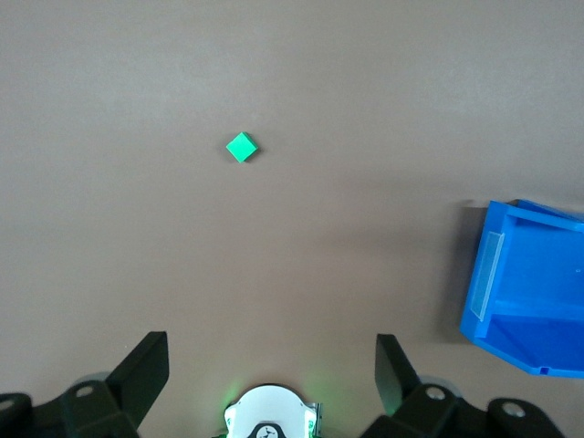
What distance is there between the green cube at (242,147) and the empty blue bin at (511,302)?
around 22.1 in
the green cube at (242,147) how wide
around 1.5 in
